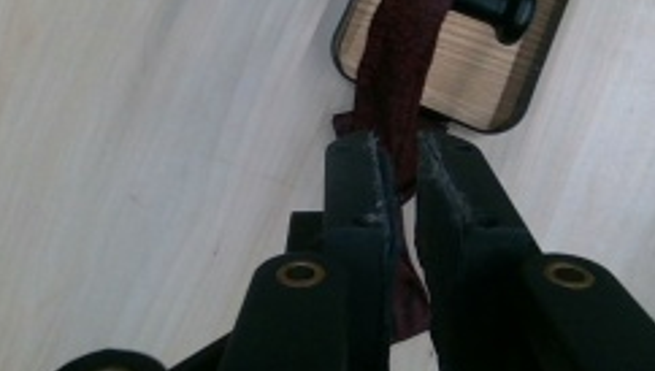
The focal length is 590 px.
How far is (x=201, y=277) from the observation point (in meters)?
0.319

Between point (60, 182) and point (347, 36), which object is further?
point (60, 182)

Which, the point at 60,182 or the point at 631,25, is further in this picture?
the point at 60,182

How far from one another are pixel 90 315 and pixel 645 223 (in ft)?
0.976

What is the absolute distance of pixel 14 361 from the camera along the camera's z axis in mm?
329

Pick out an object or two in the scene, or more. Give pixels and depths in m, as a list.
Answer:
- dark red strap [420,9]: 0.100 m

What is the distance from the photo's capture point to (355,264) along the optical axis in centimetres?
8.1

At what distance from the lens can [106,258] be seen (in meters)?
0.322

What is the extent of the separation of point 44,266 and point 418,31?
28.7cm

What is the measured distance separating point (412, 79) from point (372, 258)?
1.92 inches

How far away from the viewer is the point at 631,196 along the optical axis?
0.990 ft

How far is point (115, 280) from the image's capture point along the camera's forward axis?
32.2 centimetres

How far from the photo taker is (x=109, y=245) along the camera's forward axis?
1.055 ft

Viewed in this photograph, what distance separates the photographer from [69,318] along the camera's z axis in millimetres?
325

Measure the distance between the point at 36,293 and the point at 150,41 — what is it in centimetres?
14.9

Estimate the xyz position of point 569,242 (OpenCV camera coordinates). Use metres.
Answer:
(0.127, 0.029, 0.305)

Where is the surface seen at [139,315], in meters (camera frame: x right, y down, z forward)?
(-0.100, 0.069, 0.322)

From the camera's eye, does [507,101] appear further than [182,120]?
No
